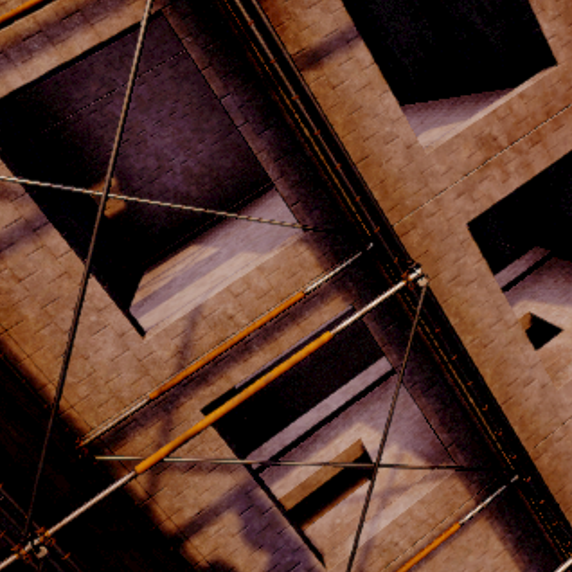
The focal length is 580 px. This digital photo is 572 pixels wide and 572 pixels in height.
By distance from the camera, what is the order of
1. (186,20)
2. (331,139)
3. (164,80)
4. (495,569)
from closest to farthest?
1. (331,139)
2. (186,20)
3. (495,569)
4. (164,80)

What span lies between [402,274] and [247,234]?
6.16 m

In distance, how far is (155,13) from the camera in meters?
6.16

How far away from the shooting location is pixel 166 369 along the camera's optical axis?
7.13 meters

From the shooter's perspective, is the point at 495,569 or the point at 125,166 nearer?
the point at 495,569

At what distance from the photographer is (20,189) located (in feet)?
21.1

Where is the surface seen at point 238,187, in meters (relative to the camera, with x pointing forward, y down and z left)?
(14.62, -2.51, 1.14)

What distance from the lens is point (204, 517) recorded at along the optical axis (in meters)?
7.66

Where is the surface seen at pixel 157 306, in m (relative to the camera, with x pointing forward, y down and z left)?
(10.22, 0.28, 2.08)

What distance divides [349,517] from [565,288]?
5738mm

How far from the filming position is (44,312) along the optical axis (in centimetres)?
678

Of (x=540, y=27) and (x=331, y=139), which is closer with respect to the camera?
(x=331, y=139)

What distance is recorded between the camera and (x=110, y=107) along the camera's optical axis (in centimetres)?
1377

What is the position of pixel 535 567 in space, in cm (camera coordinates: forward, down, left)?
(872, 421, -378)

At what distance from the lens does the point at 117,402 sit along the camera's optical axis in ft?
23.4

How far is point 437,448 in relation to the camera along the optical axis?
928 cm

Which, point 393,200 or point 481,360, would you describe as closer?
point 393,200

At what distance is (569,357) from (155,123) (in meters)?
10.5

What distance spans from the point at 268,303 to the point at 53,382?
2467 mm

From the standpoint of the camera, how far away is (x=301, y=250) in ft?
23.0

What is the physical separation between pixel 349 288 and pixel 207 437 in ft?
8.08

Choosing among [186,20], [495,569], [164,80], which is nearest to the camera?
[186,20]

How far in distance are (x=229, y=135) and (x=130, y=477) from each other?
33.8ft
